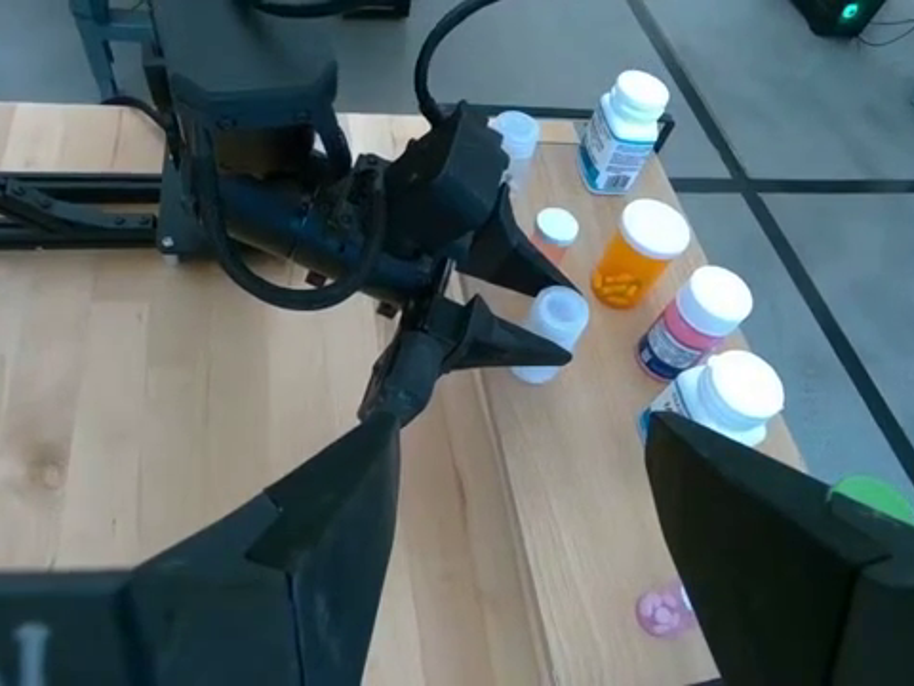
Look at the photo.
If the left half of the photo were blacked out, could you still see the white bottle at pixel (621, 132)?
a. yes
b. no
a
If this photo were rotated 180 degrees, would the white bottle at pixel (621, 132) end up left of centre?
a. no
b. yes
b
